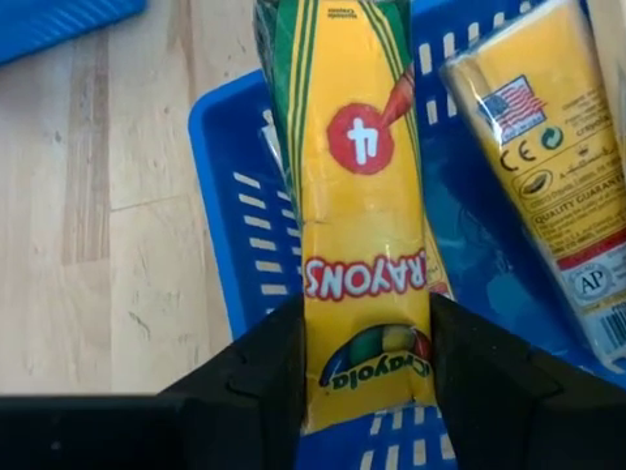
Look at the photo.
**Question:** What's the camera's distance to the surface at column 411, row 268?
(1) 0.179 m
(2) 0.091 m
(3) 0.046 m
**Answer:** (2)

**Question:** Could you figure out which of the yellow crayon box at column 360, row 196 and the surface at column 47, row 209 is farther away?
(1) the yellow crayon box at column 360, row 196
(2) the surface at column 47, row 209
**Answer:** (2)

**Question:** Give the depth of the surface at column 286, row 109 relative to the camera.
(1) 0.094 m
(2) 0.055 m
**Answer:** (1)

**Question:** Does the surface at column 496, row 38 fall at a range of less than 0.2 m from the camera?
(1) Yes
(2) No
**Answer:** (1)

**Question:** What's the depth of the surface at column 241, row 444 in this frame?
(1) 0.051 m
(2) 0.080 m
(3) 0.127 m
**Answer:** (1)

**Question:** The surface at column 488, row 230 closer than 0.3 m to the lens?
(1) No
(2) Yes
**Answer:** (2)

**Question:** Can you tell how far the surface at column 428, row 328 is from the camera?
(1) 0.159 m
(2) 0.093 m
**Answer:** (2)

**Question:** What distance separates the surface at column 47, row 209 from the yellow crayon box at column 360, row 196?
(1) 0.378 m
(2) 0.043 m
(3) 0.089 m
(4) 0.184 m
**Answer:** (4)

